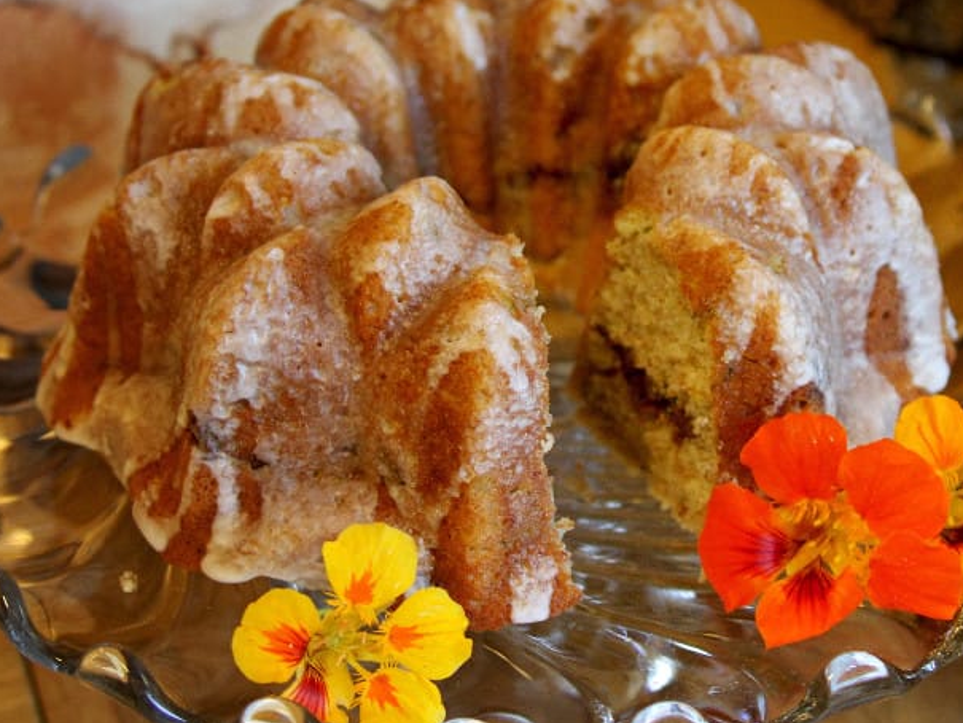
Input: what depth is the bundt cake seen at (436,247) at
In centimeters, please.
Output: 48.6cm
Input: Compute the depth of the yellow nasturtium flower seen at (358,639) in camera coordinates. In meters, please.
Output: 0.448m
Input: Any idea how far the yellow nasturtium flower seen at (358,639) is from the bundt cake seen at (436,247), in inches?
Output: 3.7in
